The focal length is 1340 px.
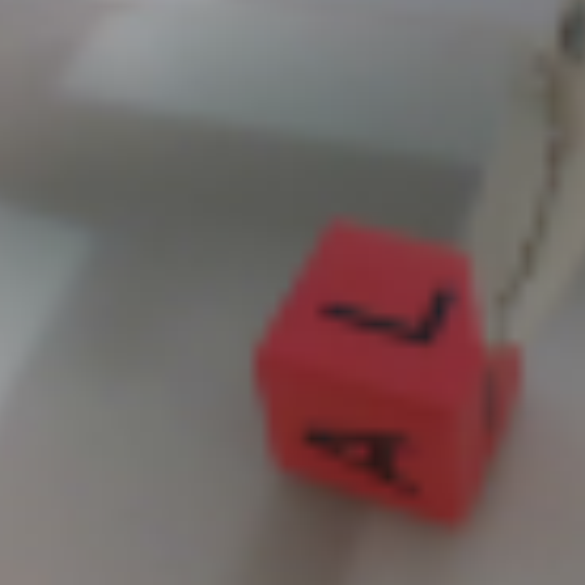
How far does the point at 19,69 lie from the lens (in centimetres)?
31.9

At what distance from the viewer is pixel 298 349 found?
8.27 inches

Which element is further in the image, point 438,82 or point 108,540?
point 438,82

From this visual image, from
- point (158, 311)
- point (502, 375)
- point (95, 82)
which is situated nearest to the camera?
point (502, 375)

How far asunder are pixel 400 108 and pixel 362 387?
0.107 m

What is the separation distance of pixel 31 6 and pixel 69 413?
125 millimetres

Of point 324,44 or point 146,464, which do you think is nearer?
point 146,464

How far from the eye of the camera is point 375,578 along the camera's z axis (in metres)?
0.226

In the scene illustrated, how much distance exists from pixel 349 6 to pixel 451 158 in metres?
0.057

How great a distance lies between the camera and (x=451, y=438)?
0.207 metres

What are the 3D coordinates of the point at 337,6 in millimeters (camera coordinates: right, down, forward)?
(11, -69, 321)

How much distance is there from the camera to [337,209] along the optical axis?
279 mm

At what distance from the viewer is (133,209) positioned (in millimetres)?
285

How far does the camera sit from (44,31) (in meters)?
0.327

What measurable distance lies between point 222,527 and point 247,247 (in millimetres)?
65

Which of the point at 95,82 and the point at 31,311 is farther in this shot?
the point at 95,82

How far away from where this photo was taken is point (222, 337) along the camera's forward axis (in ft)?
0.856

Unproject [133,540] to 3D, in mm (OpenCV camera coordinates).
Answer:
(-28, 44, 235)

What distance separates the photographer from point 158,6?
329mm

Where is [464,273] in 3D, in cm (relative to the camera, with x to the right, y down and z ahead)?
(2.7, -0.3, 21.6)

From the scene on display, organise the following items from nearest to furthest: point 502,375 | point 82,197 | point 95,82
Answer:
point 502,375
point 82,197
point 95,82

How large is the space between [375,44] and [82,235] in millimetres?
84

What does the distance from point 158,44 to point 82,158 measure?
4.0cm
